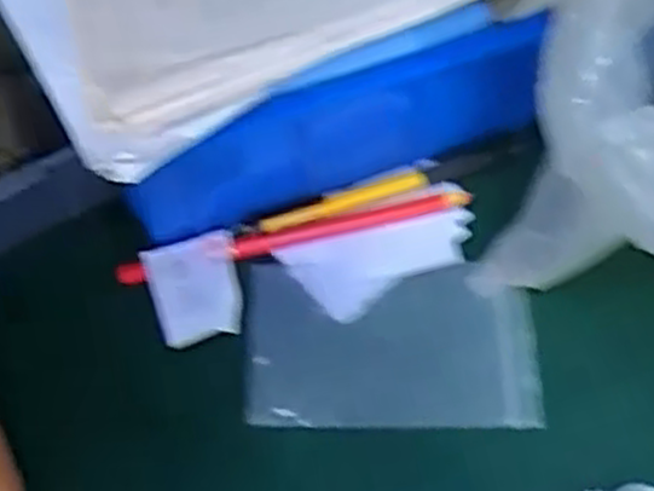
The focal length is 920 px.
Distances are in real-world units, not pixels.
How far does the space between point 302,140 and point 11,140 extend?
5.40 inches

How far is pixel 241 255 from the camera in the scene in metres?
0.447

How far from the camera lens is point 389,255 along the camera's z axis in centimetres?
44.2

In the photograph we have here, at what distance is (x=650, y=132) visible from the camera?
289mm

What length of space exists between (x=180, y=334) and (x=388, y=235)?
0.366ft

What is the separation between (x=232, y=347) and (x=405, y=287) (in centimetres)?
8.5

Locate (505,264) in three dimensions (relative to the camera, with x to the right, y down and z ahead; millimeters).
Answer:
(82, 9, 424)

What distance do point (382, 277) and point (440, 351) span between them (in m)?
0.047

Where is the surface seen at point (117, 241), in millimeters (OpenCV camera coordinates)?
(-108, -2, 474)

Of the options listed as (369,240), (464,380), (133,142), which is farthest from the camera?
(369,240)

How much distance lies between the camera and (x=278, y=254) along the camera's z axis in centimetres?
44.8

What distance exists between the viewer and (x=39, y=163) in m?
0.421

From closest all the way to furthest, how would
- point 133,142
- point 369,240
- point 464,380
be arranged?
point 133,142, point 464,380, point 369,240

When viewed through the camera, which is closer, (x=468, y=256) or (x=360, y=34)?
(x=360, y=34)

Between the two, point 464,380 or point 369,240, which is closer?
point 464,380

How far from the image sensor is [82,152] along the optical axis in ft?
1.215

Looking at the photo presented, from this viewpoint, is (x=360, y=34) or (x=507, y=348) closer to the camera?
(x=360, y=34)

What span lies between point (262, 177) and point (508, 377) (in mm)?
154

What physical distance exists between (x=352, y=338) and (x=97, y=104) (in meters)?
0.152

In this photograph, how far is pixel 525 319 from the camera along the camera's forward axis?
1.372 feet

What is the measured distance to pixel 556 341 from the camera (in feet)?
1.344

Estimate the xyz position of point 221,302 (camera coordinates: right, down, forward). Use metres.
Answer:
(-0.049, 0.027, 0.431)

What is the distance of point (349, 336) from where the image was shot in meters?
0.420
